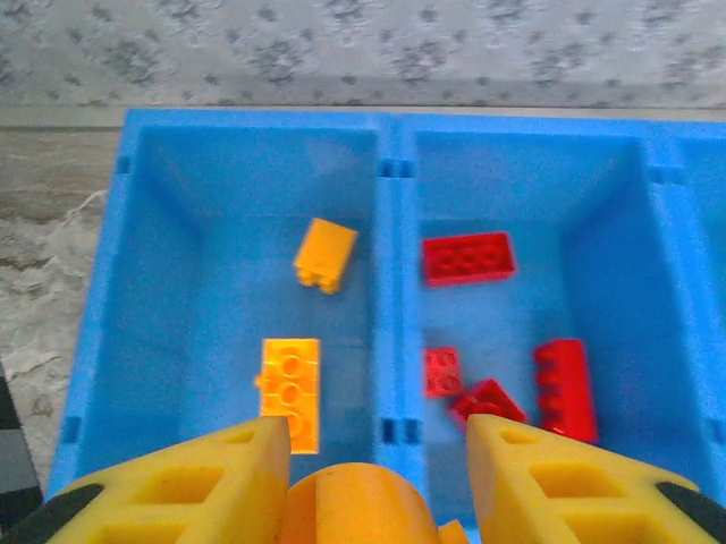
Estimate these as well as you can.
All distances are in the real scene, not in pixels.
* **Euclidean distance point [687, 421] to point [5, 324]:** 17.2 inches.
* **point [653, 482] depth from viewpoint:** 2.4 inches.
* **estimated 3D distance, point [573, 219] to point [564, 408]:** 5.4 inches.
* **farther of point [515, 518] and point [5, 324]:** Point [5, 324].
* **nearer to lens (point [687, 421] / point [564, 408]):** Point [687, 421].
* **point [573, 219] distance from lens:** 13.0 inches.
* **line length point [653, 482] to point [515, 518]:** 0.8 inches.
